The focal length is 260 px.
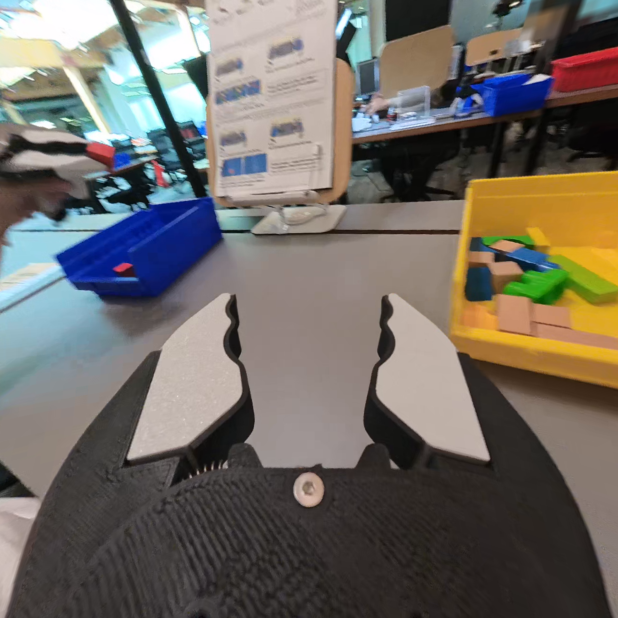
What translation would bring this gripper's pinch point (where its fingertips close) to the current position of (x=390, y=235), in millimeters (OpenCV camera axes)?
(167, -143, 390)

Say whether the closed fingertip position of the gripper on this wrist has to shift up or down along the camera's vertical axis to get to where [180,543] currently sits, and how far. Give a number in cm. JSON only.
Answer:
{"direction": "down", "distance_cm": 4.7}

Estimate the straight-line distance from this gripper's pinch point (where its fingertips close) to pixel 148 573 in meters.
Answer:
0.118

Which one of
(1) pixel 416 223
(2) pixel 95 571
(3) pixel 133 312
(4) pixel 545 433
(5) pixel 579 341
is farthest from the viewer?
(1) pixel 416 223

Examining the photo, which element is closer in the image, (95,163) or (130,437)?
(130,437)

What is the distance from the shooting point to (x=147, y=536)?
4.4cm

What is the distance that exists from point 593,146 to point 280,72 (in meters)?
2.022

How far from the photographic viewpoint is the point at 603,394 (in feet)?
0.758

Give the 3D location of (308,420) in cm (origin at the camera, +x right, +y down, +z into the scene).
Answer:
(0.0, 11.4, 26.5)

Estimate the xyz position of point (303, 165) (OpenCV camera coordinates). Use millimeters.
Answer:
(-11, -284, 513)

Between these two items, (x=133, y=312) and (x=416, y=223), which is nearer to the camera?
(x=133, y=312)

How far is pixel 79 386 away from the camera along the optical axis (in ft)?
1.203

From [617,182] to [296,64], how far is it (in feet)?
1.738

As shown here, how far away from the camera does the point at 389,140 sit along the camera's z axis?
1540 mm

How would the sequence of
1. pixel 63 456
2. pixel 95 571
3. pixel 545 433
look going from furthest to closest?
pixel 63 456, pixel 545 433, pixel 95 571

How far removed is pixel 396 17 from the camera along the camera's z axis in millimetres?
1204

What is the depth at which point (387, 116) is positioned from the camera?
1688 millimetres

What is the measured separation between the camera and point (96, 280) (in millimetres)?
506

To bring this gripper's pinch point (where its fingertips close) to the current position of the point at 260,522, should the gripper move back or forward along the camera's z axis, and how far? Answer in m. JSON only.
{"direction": "back", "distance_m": 0.099}

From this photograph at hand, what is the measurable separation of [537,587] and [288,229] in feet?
2.180

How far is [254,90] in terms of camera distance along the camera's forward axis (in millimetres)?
521

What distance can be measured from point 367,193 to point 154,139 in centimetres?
388.8

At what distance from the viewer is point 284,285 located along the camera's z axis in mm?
467

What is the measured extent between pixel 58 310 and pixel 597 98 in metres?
2.022

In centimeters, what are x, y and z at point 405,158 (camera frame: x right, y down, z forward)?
(58.1, -90.8, 156.8)

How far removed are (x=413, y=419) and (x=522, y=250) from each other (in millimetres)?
403
